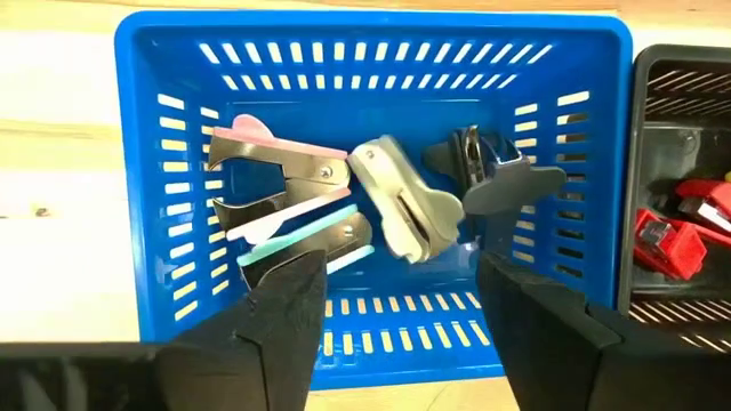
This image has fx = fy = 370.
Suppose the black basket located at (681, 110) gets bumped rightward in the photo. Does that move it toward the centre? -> no
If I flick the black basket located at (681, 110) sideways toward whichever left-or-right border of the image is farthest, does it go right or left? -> left
